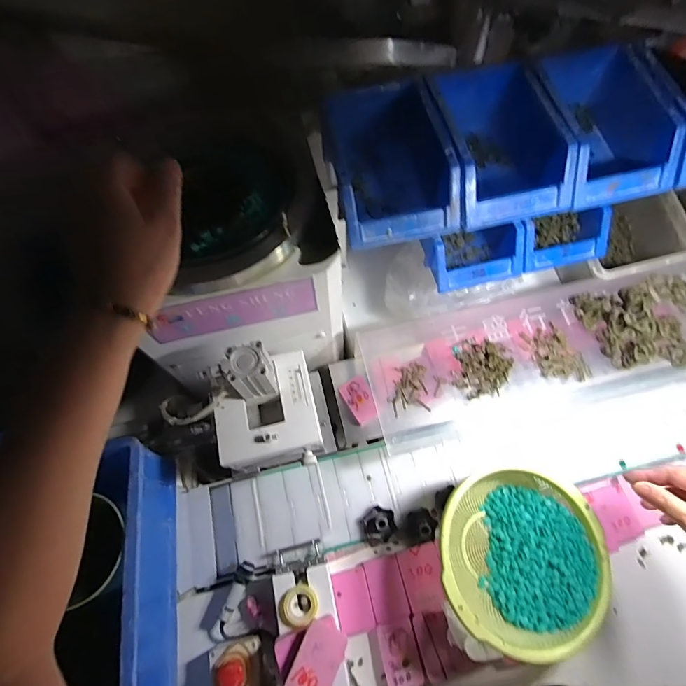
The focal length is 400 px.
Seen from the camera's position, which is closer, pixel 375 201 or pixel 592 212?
pixel 375 201

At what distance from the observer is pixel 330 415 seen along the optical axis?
63.1 centimetres

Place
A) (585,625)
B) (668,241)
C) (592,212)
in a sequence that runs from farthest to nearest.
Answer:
1. (668,241)
2. (592,212)
3. (585,625)

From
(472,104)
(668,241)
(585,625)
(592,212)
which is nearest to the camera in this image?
(585,625)

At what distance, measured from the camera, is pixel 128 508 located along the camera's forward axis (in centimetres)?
44.9

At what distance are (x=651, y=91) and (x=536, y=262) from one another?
216 millimetres

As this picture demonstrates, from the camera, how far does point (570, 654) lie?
0.41 m

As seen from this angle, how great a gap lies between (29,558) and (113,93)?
616 millimetres

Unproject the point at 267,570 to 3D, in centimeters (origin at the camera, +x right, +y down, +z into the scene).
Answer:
(-10.1, 30.4, 52.8)

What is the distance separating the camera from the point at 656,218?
63.0 centimetres

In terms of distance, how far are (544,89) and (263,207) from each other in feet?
1.12

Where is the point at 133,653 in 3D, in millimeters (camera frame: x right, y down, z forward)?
(-212, 314, 399)

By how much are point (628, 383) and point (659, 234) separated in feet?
0.81

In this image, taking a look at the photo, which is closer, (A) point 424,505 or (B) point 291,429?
(B) point 291,429

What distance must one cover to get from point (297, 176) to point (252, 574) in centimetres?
50.8

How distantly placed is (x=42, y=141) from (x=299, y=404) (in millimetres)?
532

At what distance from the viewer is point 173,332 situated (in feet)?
1.55

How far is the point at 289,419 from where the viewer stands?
50.2cm

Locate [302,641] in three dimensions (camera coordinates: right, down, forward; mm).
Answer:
(-46, 334, 442)

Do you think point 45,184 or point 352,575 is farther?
point 45,184

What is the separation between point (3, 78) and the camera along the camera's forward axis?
0.53 metres

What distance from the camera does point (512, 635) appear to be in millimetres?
457

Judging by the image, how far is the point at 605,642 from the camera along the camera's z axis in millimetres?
509
